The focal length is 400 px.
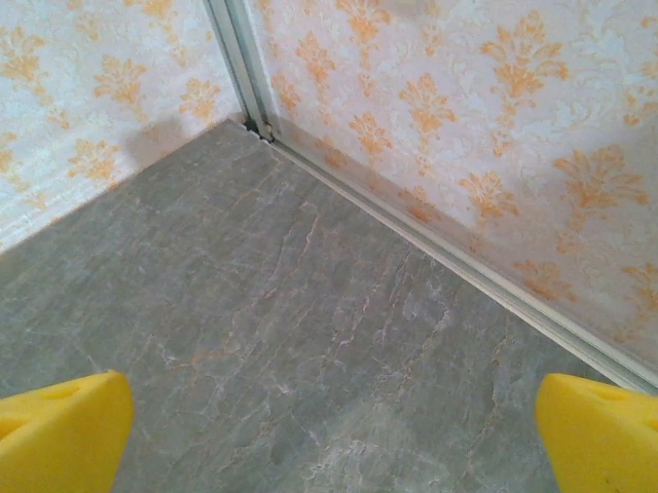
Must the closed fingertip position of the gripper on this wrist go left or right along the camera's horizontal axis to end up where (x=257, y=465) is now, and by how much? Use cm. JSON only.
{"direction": "left", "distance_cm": 5.2}

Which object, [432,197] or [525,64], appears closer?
[525,64]

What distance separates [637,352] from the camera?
315 mm

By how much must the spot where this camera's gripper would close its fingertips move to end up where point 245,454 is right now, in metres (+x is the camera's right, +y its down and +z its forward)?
(-0.061, 0.112, 0.184)

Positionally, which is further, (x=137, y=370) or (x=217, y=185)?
(x=217, y=185)

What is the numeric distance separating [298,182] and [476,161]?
190 millimetres

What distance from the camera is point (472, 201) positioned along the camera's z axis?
36.0 cm

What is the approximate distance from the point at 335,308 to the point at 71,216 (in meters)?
0.33

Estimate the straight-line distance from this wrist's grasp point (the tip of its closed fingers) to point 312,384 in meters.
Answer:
0.22

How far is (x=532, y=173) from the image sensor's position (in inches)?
11.54

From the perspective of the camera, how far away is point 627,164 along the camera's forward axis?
239 mm

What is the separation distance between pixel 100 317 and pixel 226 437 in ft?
0.56

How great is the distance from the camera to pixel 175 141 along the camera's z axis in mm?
506

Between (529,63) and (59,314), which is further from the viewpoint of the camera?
(59,314)

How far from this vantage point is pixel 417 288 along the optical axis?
0.34m

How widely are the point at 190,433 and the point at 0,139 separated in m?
0.34

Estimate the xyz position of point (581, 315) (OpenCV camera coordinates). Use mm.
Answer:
(213, 62, 341)

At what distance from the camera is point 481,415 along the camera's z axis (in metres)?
0.27

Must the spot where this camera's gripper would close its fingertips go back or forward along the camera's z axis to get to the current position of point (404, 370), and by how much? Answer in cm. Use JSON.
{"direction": "forward", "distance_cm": 20.5}

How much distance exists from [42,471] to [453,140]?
326mm

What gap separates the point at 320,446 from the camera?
27.4cm

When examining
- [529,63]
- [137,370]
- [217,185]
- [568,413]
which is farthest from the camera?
[217,185]

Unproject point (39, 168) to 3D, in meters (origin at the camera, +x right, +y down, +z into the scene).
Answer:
(-0.309, -0.078, 0.419)

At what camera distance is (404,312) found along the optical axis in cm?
32.7

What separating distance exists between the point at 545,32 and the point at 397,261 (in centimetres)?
20.0

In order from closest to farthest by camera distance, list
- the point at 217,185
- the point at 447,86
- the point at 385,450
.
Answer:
1. the point at 385,450
2. the point at 447,86
3. the point at 217,185

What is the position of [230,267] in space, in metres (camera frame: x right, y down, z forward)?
(-0.096, 0.023, 0.378)
